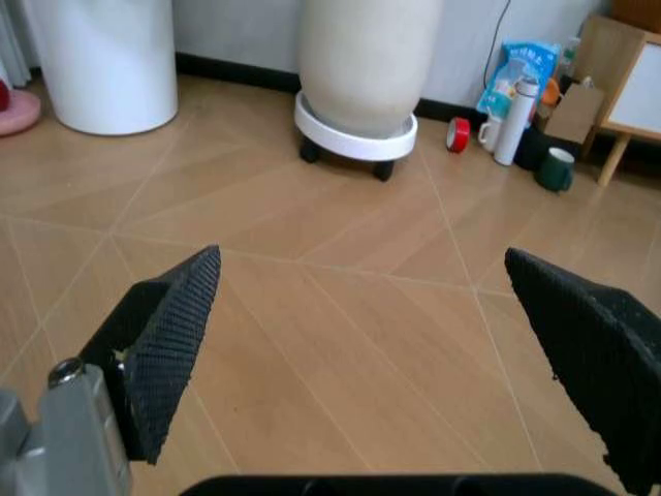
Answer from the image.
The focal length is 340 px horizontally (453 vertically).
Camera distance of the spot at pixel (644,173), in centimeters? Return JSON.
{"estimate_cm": 141.1}
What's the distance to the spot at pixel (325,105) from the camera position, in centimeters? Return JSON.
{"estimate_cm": 94.2}
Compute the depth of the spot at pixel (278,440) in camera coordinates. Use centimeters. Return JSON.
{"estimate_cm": 48.9}
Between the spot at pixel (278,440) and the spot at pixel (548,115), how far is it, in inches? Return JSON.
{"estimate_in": 48.4}
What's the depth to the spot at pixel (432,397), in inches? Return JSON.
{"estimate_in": 22.6}
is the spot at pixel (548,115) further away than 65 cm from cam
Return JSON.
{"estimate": true}
